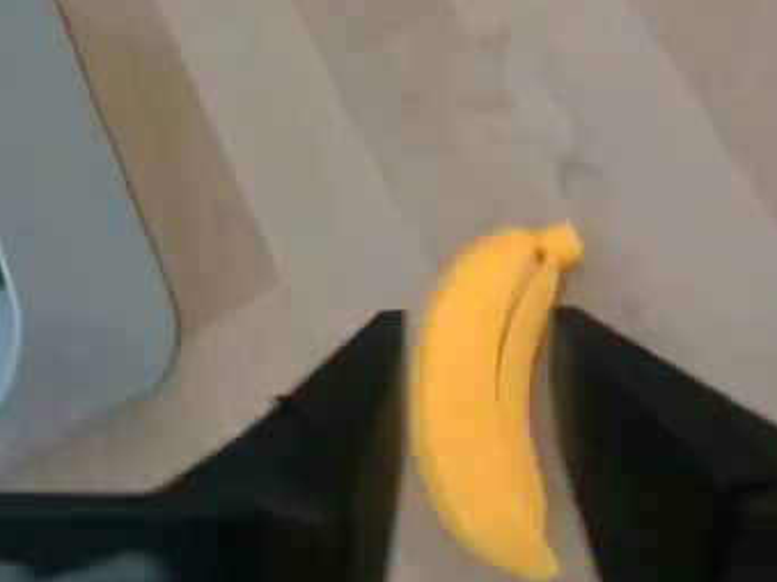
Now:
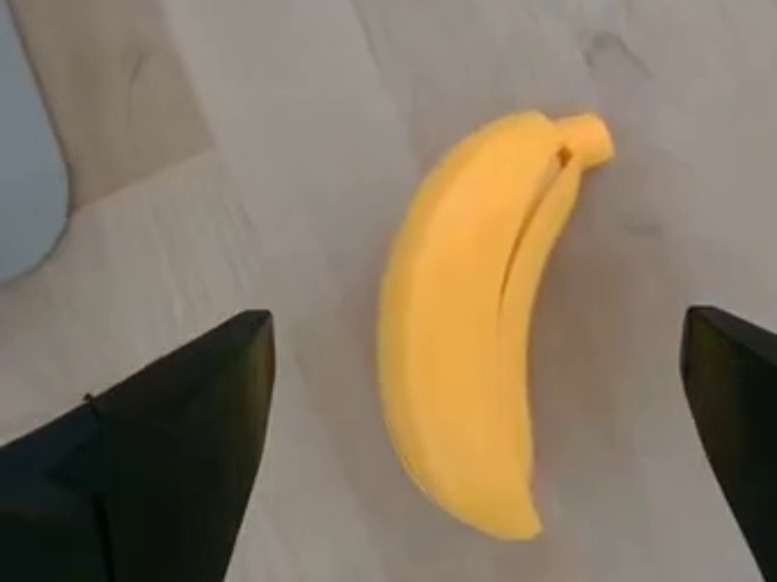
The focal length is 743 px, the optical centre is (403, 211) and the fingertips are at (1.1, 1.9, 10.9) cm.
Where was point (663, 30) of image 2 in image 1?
[615, 152]
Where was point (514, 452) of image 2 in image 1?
[524, 500]
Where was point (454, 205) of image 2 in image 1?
[455, 303]
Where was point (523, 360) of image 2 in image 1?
[523, 424]
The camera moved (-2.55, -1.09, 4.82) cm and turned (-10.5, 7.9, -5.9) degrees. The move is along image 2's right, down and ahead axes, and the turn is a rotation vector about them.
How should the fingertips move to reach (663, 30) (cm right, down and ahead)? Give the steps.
Match in image 1: (615, 152)
Lens distortion: small
With the camera's turn undone = (615, 152) rotated by (10.5, -7.9, 5.9) degrees = (524, 33)
Parallax in x = 524 - 663 = -139 px
Pixels from centre = 524 - 403 = 121 px
Depth = (focal length · move right - pixels from centre · move ahead) / parallax = (743 · (-2.55) - 121 · 4.82) / (-139) = (-1894.65 - 583.22) / (-139) = -2477.87 / (-139) = 17.8 cm
Right of the camera = (x - centre x) · depth / focal length = (663 - 403) · 17.8 / 743 = 6.2 cm
Down from the camera = (y - centre y) · depth / focal length = (30 - 211) · 17.8 / 743 = -4.3 cm
From the fingertips = (right, down, depth) - fingertips = (6.2, -4.3, 17.8) - (1.1, 1.9, 10.9) = (5.1, -6.2, 6.9) cm
Would the fingertips close on that exact spot? no
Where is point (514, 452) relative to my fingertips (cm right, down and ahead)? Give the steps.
Match in image 1: (524, 500)
Lens distortion: small
With the camera's turn undone = (524, 500) rotated by (10.5, -7.9, 5.9) degrees = (395, 355)
Parallax in x = 395 - 514 = -119 px
Pixels from centre = 395 - 403 = -8 px
Depth = (focal length · move right - pixels from centre · move ahead) / parallax = (743 · (-2.55) - (-8) · 4.82) / (-119) = (-1894.65 - (-38.56)) / (-119) = -1856.09 / (-119) = 15.6 cm
Right of the camera = (x - centre x) · depth / focal length = (514 - 403) · 15.6 / 743 = 2.3 cm
Down from the camera = (y - centre y) · depth / focal length = (452 - 211) · 15.6 / 743 = 5.1 cm
From the fingertips = (right, down, depth) - fingertips = (2.3, 5.1, 15.6) - (1.1, 1.9, 10.9) = (1.2, 3.2, 4.7) cm
Would the fingertips close on that exact spot? no
